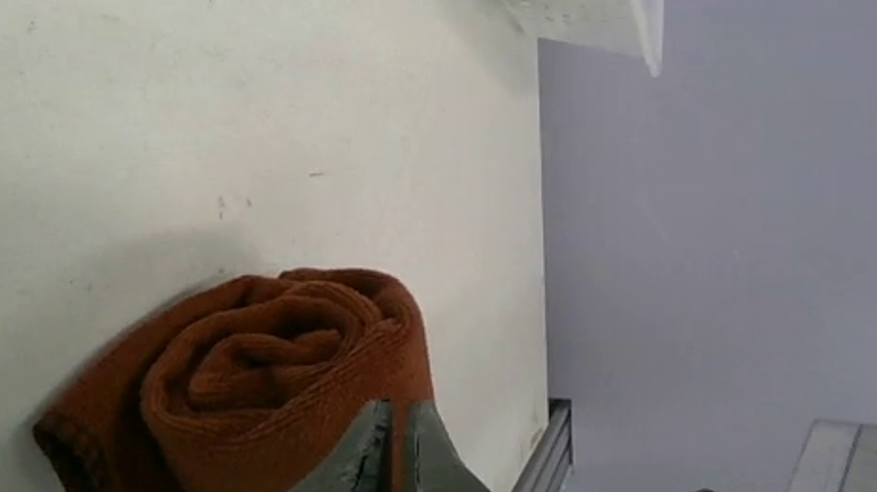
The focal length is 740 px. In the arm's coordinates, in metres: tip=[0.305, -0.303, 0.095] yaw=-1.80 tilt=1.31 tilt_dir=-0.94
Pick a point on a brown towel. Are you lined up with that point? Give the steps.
Brown towel: pixel (231, 393)
Going straight down, the gripper lands at: (78, 382)
Error right in the picture ≈ 0.019 m
Error up in the picture ≈ -0.004 m
Picture right, in the arm's axes = (cos(yaw), sin(yaw)) = (cos(-1.80), sin(-1.80)) = (-0.227, -0.974)
Picture up, in the arm's axes = (-sin(yaw), cos(yaw)) = (0.974, -0.227)
Move = error right × picture right + error up × picture up = 0.019 × (-0.227, -0.974) + (-0.004) × (0.974, -0.227) = (-0.008, -0.018) m
Goal = tip + move = (0.305, -0.303) + (-0.008, -0.018) = (0.297, -0.321) m
Distance to move = √((-0.008)² + (-0.018)²) = 0.01970 m
Lined up (within 0.02 m)? 0.01970 < 0.02, so yes
